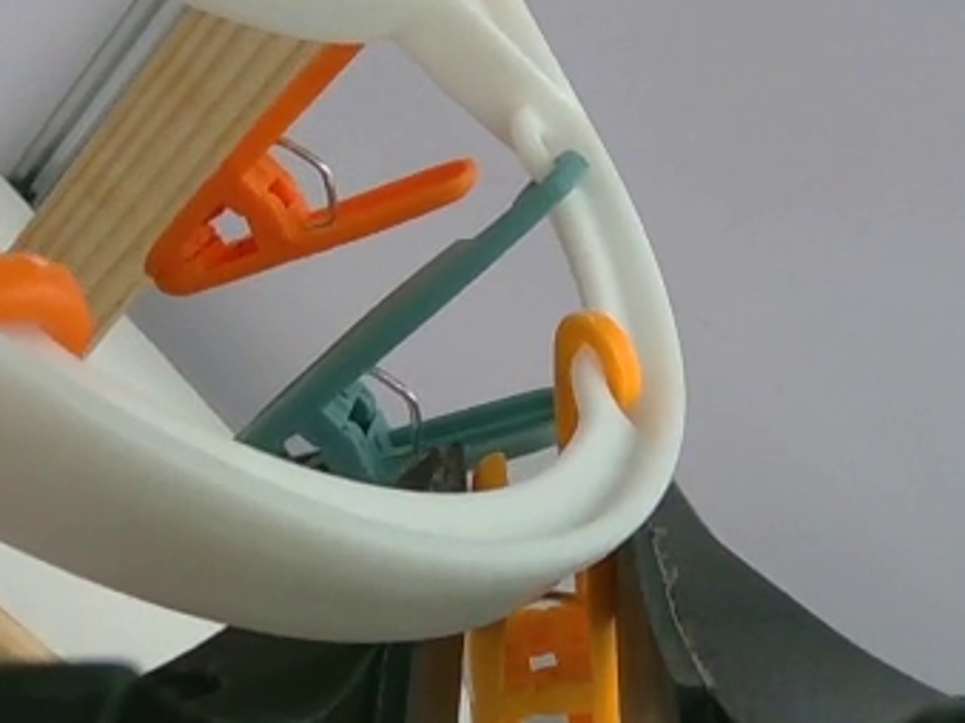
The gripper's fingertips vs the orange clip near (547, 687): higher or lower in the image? The gripper's fingertips are higher in the image.
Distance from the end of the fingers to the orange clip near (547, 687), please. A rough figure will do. I estimate 3 cm.
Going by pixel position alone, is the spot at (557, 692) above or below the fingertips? The spot at (557, 692) appears below the fingertips in the image.
